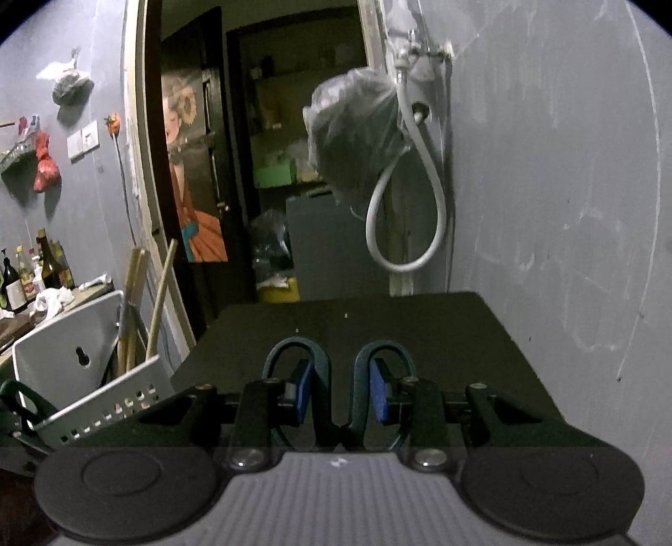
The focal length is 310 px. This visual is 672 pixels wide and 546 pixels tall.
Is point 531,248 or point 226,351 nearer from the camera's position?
point 531,248

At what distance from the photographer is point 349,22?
1508 millimetres

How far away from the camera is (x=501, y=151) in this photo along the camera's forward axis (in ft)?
1.196

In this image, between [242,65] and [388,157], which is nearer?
[388,157]

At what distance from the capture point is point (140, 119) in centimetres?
71.2

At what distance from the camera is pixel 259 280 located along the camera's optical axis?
5.893 feet

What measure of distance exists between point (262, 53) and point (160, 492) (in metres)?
2.372

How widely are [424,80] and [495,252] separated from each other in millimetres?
412

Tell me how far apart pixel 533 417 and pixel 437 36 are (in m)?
0.717

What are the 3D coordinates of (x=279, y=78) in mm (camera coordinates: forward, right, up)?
(1711, -401, 1424)

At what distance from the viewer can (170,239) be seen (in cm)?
91.3

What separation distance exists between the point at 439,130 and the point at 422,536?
29.99 inches

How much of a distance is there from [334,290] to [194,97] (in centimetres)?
135.1

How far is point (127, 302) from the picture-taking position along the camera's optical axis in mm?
191

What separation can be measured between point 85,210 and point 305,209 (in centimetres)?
84.1

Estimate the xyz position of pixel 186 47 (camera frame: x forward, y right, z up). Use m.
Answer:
(1.230, -0.891, 1.417)

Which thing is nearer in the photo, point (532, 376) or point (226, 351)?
point (532, 376)

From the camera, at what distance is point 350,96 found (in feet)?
1.624

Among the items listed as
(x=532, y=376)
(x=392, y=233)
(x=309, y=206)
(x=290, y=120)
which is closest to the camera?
(x=532, y=376)

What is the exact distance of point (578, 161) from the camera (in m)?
0.202

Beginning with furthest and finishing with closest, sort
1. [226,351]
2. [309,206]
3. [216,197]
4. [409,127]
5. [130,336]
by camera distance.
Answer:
[216,197] > [309,206] > [409,127] > [226,351] > [130,336]

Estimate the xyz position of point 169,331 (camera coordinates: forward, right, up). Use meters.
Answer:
(0.962, -0.588, -0.139)

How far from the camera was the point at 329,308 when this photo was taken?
1.791ft
